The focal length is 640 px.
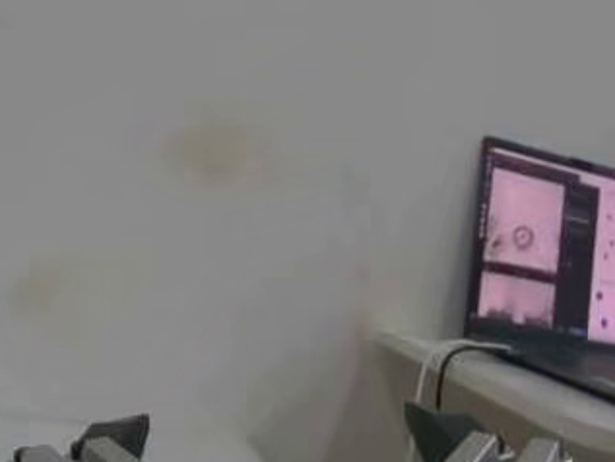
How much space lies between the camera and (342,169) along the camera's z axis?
778mm

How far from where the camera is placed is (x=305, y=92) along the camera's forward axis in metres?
0.761

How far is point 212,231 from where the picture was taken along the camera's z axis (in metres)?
0.724

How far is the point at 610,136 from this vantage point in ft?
3.011

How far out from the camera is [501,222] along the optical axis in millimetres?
826

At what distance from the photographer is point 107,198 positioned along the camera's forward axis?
2.240ft

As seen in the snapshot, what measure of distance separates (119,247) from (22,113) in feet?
0.563

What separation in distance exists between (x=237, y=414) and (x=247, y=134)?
0.325 meters

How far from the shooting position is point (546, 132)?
2.886ft

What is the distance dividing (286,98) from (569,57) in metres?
0.402

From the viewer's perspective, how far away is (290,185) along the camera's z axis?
756mm

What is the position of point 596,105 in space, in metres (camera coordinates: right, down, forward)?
(0.386, -0.167, 0.909)

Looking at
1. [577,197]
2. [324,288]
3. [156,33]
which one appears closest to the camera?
[156,33]

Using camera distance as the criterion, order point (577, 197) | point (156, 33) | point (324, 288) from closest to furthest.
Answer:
1. point (156, 33)
2. point (324, 288)
3. point (577, 197)

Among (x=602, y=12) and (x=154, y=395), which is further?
(x=602, y=12)

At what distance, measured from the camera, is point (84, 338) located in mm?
675

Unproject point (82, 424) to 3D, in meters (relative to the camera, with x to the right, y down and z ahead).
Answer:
(-0.245, 0.210, 0.664)

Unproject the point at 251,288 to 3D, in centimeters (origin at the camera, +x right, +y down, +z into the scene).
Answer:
(-6.7, 6.7, 74.1)

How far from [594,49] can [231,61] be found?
0.502 meters

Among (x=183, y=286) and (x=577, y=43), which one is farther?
(x=577, y=43)

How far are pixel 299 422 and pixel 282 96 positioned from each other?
0.387 m

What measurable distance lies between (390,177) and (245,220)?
192mm
